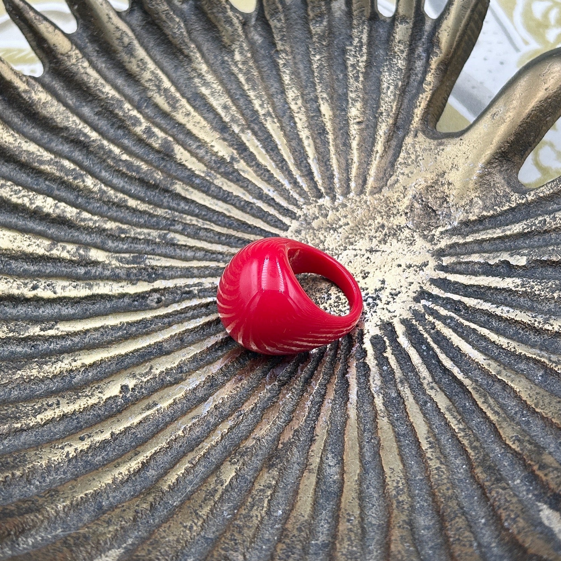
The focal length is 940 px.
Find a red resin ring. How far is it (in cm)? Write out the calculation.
Position in the image: (283, 298)
Endpoints: (219, 287), (361, 311)
Span in the image = √((361 - 219)² + (311 - 287)²) = 144 px
Actual span ≈ 3.0 cm
Distance = focal length × actual span / span in the image = 940 × 3.0 / 144 = 19.6 cm
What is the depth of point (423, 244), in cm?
22.2
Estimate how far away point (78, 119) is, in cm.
23.2
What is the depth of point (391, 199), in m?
0.23
